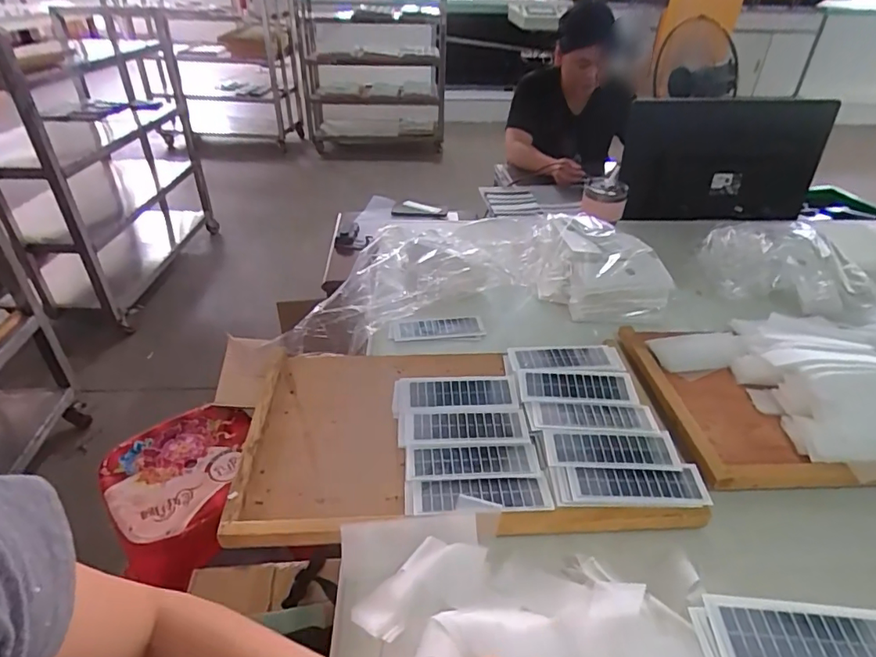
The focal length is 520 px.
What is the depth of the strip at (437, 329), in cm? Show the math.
Edges: (389, 331), (483, 327)
Real size ≈ 15.0 cm
Apparent size = √((483 − 389)² + (331 − 327)²) = 94 px
Depth = focal length × real size ÷ apparent size = 520 × 15.0 ÷ 94 = 83.0 cm
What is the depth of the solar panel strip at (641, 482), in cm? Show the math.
Edges: (554, 486), (705, 486)
Real size ≈ 16.0 cm
Apparent size = 705 − 554 = 151 px
Depth = focal length × real size ÷ apparent size = 520 × 16.0 ÷ 151 = 55.1 cm
